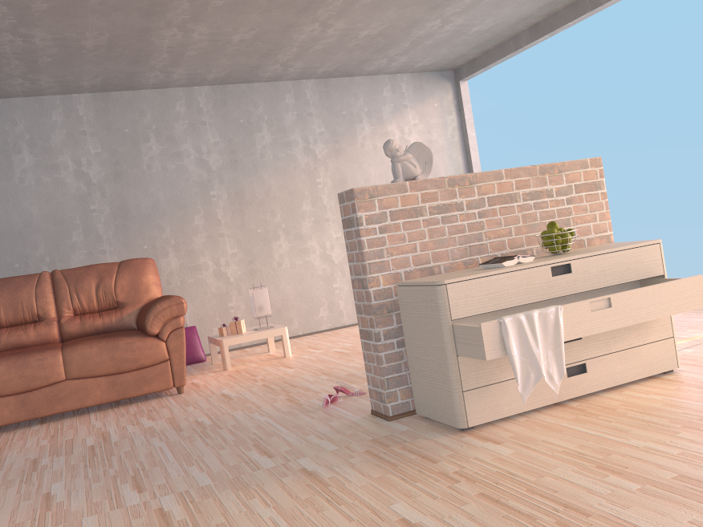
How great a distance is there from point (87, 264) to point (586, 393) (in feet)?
15.0

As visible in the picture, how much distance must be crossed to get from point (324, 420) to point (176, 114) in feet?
13.2

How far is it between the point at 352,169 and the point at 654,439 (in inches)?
200

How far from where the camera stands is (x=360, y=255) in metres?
3.21

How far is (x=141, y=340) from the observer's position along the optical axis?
465 cm

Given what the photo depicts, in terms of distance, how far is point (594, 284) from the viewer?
308 cm

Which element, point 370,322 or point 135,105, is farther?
point 135,105

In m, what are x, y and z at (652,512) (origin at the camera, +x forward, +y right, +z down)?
(1.85, 0.78, 0.65)

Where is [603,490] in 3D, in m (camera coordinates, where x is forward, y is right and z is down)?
(2.04, 0.72, 0.65)

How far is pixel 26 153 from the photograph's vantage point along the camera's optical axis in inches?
237

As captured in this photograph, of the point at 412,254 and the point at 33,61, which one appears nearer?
the point at 412,254

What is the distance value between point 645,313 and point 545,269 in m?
0.44

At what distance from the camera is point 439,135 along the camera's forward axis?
7499 millimetres

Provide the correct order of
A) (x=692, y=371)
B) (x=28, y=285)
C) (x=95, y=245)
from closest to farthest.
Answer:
(x=692, y=371) → (x=28, y=285) → (x=95, y=245)

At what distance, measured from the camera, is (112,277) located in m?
5.30

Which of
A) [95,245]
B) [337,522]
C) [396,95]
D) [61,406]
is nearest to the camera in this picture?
[337,522]

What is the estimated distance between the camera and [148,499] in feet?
8.64

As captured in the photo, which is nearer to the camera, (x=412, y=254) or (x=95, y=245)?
(x=412, y=254)

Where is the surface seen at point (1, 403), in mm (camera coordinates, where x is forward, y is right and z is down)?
(4340, -2124, 851)

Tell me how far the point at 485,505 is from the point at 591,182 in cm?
212

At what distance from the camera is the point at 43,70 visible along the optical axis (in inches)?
212

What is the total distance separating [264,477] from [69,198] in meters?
4.29

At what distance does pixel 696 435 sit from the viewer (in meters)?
2.37
